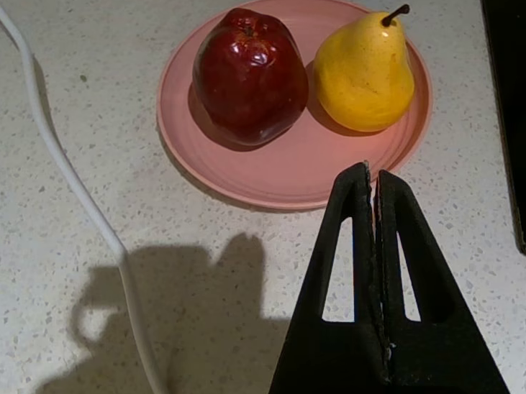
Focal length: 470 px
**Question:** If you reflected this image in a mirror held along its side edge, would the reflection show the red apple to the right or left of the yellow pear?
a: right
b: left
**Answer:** a

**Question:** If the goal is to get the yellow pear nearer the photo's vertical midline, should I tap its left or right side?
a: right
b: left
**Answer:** a

